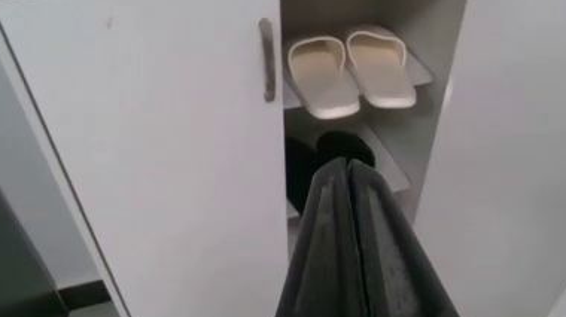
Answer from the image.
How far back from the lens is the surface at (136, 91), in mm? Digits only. 475
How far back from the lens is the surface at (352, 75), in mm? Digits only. 613
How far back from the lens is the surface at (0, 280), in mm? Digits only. 708
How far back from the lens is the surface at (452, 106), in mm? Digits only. 619
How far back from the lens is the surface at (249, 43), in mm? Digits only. 480
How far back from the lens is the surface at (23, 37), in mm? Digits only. 423
